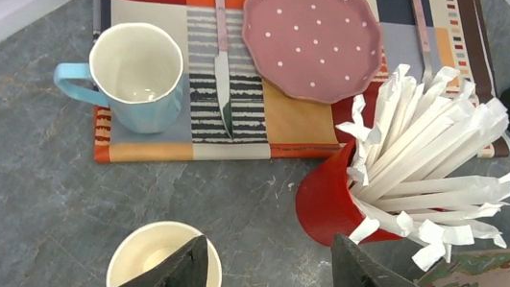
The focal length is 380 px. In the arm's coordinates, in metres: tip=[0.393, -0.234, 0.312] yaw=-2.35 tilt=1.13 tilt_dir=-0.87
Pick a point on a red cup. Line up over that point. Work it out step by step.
Red cup: pixel (327, 211)
Spot straight below the gripper: (224, 272)
Gap right in the picture ≈ 0.094 m
Gap up in the picture ≈ 0.056 m
Picture right, in the arm's axes = (cos(yaw), sin(yaw)) = (cos(-2.35), sin(-2.35)) = (-0.703, -0.711)
Picture up, in the arm's axes = (-sin(yaw), cos(yaw)) = (0.711, -0.703)
Move = gap right × picture right + gap up × picture up = 0.094 × (-0.703, -0.711) + 0.056 × (0.711, -0.703) = (-0.026, -0.106) m
Target = tip + move = (0.393, -0.234) + (-0.026, -0.106) = (0.367, -0.340) m
Distance to move = √((-0.026)² + (-0.106)²) = 0.109 m
Already lined up (within 0.02 m)? 0.109 ≥ 0.02, so no
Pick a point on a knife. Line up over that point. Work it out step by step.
Knife: pixel (222, 64)
Spot straight below the gripper: (224, 272)
Gap right in the picture ≈ -0.010 m
Gap up in the picture ≈ 0.258 m
Picture right, in the arm's axes = (cos(yaw), sin(yaw)) = (cos(-2.35), sin(-2.35)) = (-0.703, -0.711)
Picture up, in the arm's axes = (-sin(yaw), cos(yaw)) = (0.711, -0.703)
Move = gap right × picture right + gap up × picture up = -0.010 × (-0.703, -0.711) + 0.258 × (0.711, -0.703) = (0.190, -0.174) m
Target = tip + move = (0.393, -0.234) + (0.190, -0.174) = (0.583, -0.408) m
Distance to move = √(0.190² + (-0.174)²) = 0.258 m
Already lined up (within 0.02 m)? 0.258 ≥ 0.02, so no
